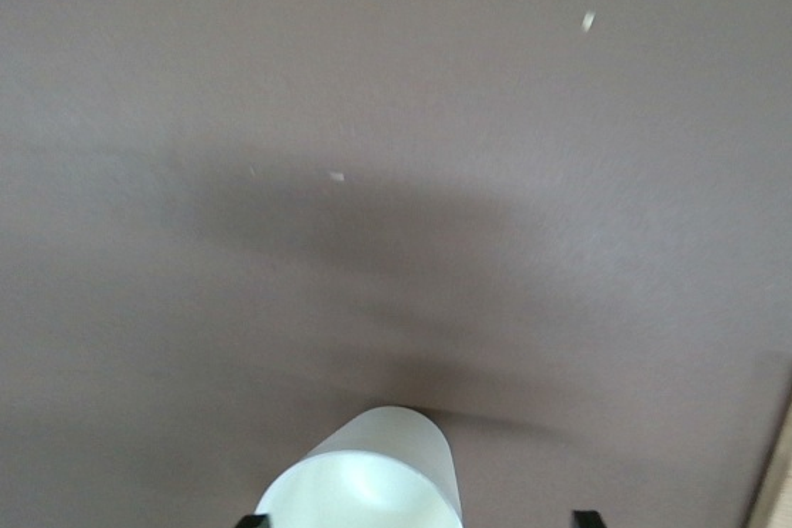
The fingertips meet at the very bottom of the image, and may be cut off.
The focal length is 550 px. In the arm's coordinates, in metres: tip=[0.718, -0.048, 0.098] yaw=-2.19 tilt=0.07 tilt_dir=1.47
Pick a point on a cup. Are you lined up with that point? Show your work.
Cup: pixel (364, 513)
Going straight down, the gripper lands at: (433, 476)
Gap right in the picture ≈ -0.040 m
Gap up in the picture ≈ -0.046 m
Picture right, in the arm's axes = (cos(yaw), sin(yaw)) = (cos(-2.19), sin(-2.19)) = (-0.580, -0.814)
Picture up, in the arm's axes = (-sin(yaw), cos(yaw)) = (0.814, -0.580)
Move = gap right · picture right + gap up · picture up = -0.040 · (-0.580, -0.814) + (-0.046) · (0.814, -0.580) = (-0.014, 0.059) m
New position = tip + move = (0.718, -0.048) + (-0.014, 0.059) = (0.704, 0.011) m
Length of the move = √((-0.014)² + 0.059²) = 0.061 m
Lined up (within 0.02 m)? 0.061 ≥ 0.02, so no
